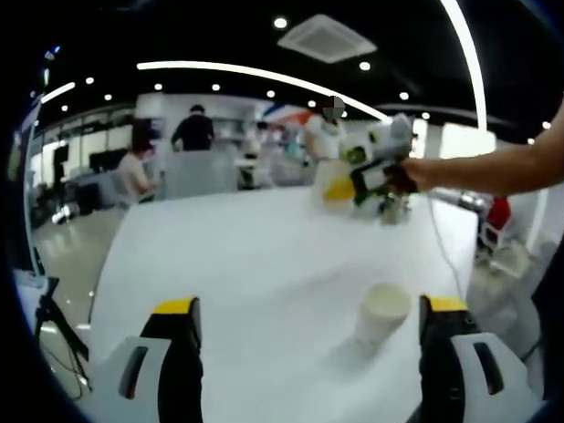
The distance from the camera to point (268, 170) comes out to 9 feet.
The range from the camera to point (319, 324) is 1 foot.
For the green plant seen at (395, 205) versus the white paper cup seen at (381, 314), closer to the camera is the white paper cup.
